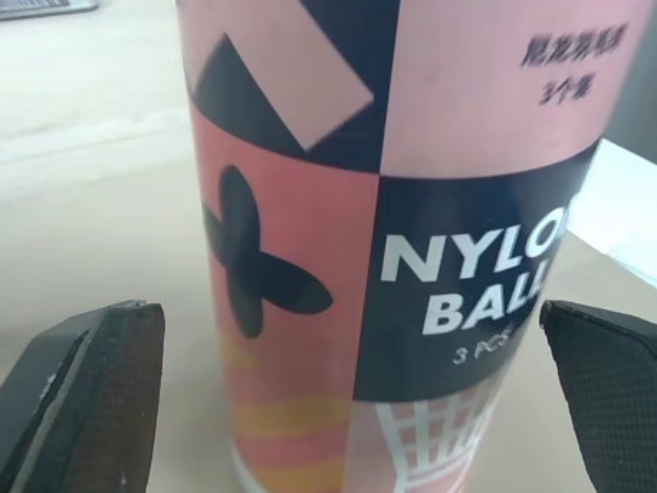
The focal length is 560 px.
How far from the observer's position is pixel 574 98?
0.07m

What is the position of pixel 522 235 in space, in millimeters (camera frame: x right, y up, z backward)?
(25, 1, -74)

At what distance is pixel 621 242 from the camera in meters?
0.21

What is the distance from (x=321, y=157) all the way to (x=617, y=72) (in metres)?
0.04

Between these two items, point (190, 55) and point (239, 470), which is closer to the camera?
point (190, 55)

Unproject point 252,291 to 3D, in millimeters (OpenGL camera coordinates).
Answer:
(-11, -7, -82)

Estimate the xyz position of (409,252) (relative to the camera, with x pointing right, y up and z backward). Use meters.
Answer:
(0.010, -0.001, -0.070)

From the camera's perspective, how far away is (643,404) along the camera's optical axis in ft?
0.24

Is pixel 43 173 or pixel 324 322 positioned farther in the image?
pixel 43 173

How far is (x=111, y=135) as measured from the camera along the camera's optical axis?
25.4cm

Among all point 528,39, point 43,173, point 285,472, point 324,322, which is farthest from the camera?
point 43,173

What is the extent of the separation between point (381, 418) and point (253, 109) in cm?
5.2

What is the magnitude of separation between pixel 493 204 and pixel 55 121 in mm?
254

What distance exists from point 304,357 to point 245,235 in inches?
0.82

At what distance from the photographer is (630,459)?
0.08 meters

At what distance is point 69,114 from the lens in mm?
271

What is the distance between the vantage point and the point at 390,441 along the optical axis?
93mm

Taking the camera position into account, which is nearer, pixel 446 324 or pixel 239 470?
pixel 446 324

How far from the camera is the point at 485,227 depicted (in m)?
0.07

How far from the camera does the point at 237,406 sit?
0.341ft

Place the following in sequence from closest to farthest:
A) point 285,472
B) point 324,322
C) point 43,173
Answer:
point 324,322 → point 285,472 → point 43,173

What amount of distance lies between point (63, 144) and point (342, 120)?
224mm
